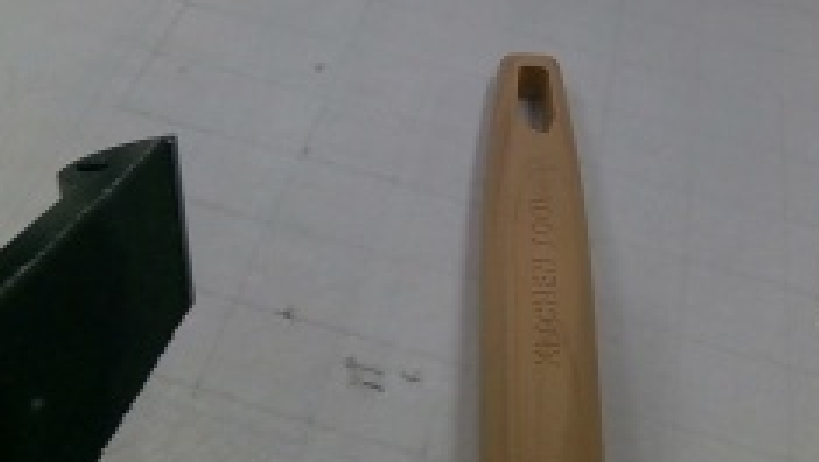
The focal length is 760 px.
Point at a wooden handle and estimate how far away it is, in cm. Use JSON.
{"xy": [540, 351], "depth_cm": 14.2}
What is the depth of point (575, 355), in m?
0.14
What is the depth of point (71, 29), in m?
0.20
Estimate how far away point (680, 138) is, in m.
0.20
